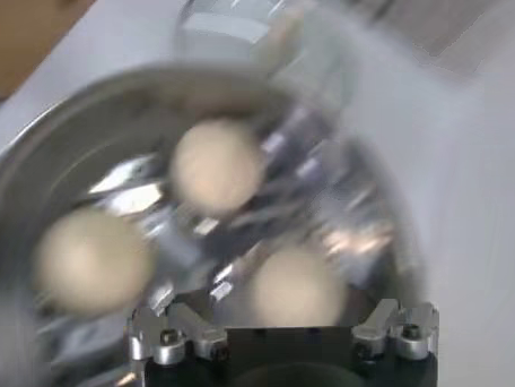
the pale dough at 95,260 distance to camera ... 233 mm
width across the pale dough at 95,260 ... 71 mm
